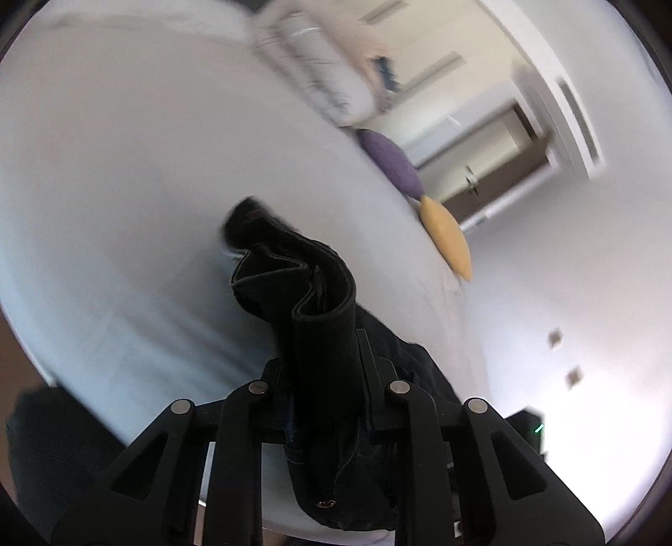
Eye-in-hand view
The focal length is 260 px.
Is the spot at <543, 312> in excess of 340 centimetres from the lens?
no
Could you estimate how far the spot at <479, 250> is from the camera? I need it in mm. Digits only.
2751
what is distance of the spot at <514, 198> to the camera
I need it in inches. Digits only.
107.4
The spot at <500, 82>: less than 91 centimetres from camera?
no
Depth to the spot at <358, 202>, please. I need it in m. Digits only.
0.637
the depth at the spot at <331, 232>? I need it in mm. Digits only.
446
